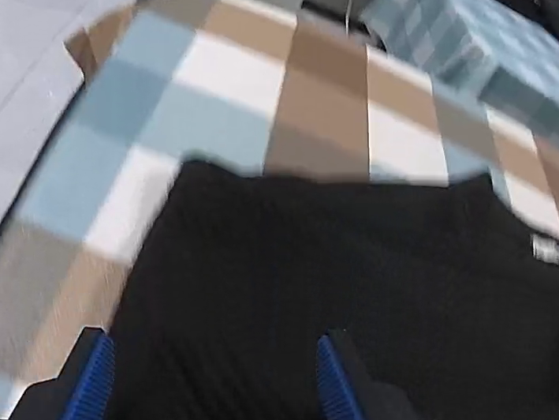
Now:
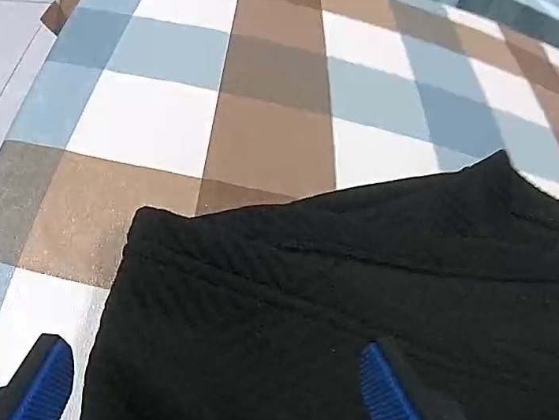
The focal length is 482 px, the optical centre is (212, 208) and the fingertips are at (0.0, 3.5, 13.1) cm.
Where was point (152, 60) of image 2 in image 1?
[188, 141]
